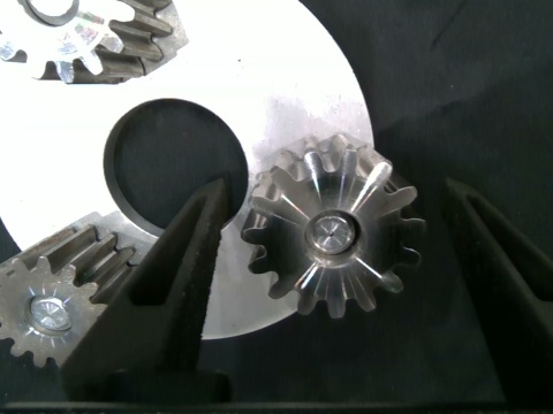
The distance between the lens and the white disc seen at (294, 79) is 11.5 cm.
The larger gear seen at (331, 239) and the surface at (326, 385) differ in depth, and the closer of them is the larger gear seen at (331, 239).
Out of the surface at (30, 354) and the surface at (186, 165), the one further from the camera is the surface at (30, 354).
The surface at (186, 298) is at a depth of 8.2 cm.
The extra depth of the surface at (159, 200) over the surface at (295, 206) is 4.0 cm.
Measured in 3D, the distance from the surface at (58, 18) to the white disc seen at (294, 79) is 6.2 cm.
The distance from the surface at (186, 298) to the larger gear seen at (331, 239) is 4.1 cm.
From the lens, the surface at (58, 18) is about 9.1 cm away.
